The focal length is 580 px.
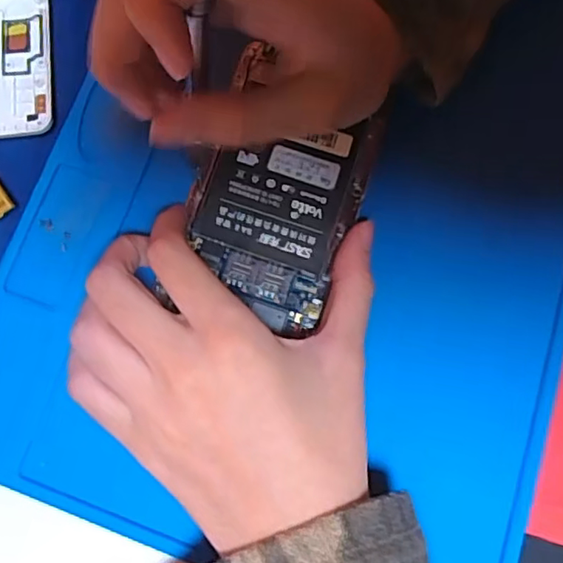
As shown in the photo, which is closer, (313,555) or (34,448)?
(313,555)

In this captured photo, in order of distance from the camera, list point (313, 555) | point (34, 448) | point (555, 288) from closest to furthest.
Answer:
point (313, 555) < point (34, 448) < point (555, 288)

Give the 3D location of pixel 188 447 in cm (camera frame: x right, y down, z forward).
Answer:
(-3.1, 5.5, 20.0)

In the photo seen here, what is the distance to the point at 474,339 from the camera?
251 mm

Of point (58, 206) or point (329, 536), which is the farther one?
point (58, 206)

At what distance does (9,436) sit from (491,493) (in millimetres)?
190

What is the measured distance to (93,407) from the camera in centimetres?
20.7

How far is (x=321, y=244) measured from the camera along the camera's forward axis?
24.4 cm

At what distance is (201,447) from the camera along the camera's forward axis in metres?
0.199

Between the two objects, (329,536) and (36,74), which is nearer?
(329,536)

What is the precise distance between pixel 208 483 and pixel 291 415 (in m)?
0.036

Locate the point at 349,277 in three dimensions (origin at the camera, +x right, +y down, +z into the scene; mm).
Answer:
(26, -2, 231)

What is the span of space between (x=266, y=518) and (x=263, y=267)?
3.64 inches

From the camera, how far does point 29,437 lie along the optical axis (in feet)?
0.764

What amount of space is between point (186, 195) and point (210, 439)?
102mm

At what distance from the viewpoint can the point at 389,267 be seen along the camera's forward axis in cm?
24.8

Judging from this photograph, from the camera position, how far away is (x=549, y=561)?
23.9 cm

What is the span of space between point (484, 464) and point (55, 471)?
16.8 centimetres

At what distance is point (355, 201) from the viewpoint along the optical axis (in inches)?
9.72

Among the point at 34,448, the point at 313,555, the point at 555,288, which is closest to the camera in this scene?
the point at 313,555

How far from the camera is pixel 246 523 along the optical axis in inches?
7.81

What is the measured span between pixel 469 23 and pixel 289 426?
0.572ft

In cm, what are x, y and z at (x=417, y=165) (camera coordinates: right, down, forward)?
(6.0, -5.2, 25.9)
